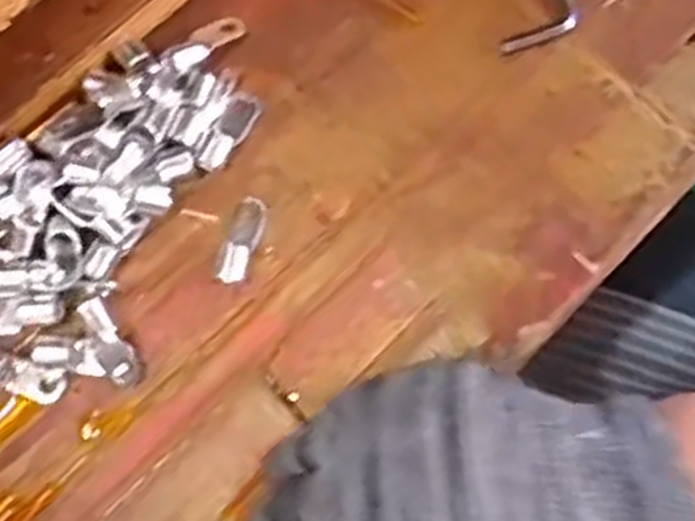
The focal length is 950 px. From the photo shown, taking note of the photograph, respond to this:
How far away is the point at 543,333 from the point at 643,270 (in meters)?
0.222

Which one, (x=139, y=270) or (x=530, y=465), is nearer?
(x=530, y=465)

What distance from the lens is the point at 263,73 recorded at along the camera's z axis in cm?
34.7

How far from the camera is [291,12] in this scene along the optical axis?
35.1 cm

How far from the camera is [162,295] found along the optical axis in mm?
328

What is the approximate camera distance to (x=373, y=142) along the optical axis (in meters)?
0.338

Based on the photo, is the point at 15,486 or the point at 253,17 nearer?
the point at 15,486

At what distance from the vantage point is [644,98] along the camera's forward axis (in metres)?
0.335

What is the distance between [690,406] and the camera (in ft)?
0.842

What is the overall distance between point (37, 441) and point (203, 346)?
0.064 meters

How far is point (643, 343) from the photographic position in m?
0.500

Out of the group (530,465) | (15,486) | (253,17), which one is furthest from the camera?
(253,17)

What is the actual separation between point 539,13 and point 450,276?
0.339 ft

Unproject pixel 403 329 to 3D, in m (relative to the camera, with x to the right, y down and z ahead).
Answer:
(0.019, 0.023, 0.322)

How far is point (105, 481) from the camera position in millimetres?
317

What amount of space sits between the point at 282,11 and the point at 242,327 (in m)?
0.119

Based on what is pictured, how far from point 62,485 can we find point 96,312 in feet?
0.192

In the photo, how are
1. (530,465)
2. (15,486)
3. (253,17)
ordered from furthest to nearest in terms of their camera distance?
(253,17) → (15,486) → (530,465)

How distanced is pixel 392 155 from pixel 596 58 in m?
0.081

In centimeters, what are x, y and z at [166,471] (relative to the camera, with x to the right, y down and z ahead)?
(-6.0, 7.0, 31.5)

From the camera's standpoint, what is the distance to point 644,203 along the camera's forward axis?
0.324 metres

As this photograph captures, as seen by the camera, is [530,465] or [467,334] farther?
[467,334]

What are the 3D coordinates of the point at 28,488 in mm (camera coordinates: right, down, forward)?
(-106, 76, 318)
